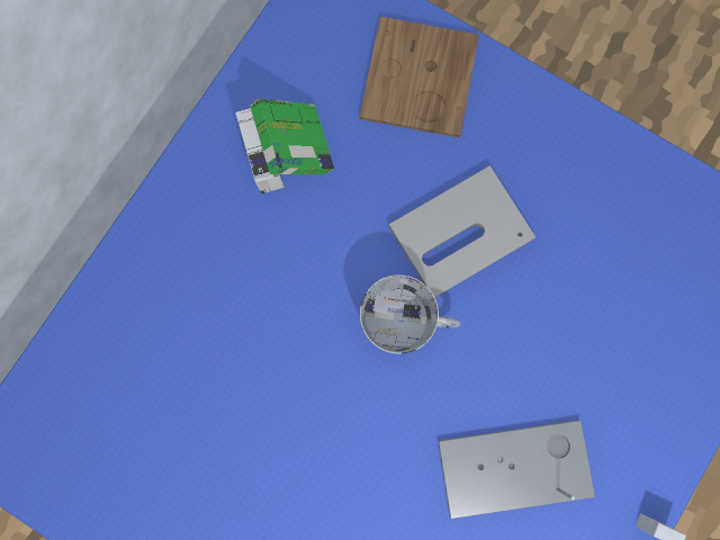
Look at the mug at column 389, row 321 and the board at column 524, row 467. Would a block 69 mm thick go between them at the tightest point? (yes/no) yes
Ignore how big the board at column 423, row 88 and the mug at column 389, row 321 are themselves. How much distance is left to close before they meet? 221 mm
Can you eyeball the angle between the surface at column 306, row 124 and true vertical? 45°
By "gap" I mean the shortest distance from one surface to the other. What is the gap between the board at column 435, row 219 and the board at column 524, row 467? 185 mm
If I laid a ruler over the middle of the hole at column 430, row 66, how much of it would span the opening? 17 mm
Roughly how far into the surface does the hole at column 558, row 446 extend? 8 mm
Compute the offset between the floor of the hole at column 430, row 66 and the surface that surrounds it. 7 mm
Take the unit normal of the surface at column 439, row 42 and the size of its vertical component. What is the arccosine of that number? 0°
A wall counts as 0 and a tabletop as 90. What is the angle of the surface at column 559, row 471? 90°
